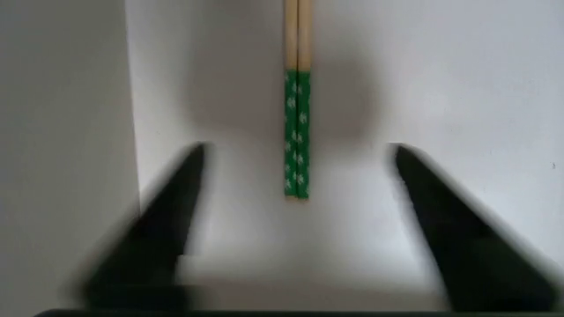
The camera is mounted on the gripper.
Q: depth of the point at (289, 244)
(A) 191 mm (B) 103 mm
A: (A) 191 mm
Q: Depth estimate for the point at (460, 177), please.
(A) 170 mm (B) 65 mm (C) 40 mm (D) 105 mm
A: (A) 170 mm
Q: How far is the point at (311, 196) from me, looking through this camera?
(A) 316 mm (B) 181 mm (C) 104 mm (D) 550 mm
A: (B) 181 mm
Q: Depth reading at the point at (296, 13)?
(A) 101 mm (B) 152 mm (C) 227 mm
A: (B) 152 mm
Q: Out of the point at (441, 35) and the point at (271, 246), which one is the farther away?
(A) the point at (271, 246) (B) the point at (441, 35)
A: (A) the point at (271, 246)
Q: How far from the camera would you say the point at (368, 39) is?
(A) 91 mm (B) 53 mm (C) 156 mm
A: (C) 156 mm
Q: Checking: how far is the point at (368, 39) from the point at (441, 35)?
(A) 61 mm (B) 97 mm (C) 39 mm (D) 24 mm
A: (C) 39 mm
